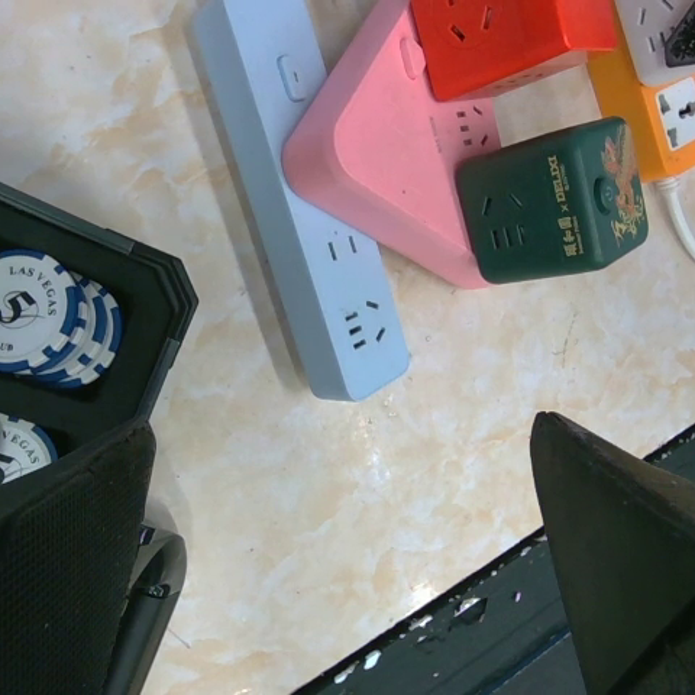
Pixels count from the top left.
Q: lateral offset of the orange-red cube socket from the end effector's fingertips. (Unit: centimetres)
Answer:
Right 5.9 centimetres
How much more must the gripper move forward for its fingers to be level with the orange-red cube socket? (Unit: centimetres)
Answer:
Roughly 16.3 centimetres
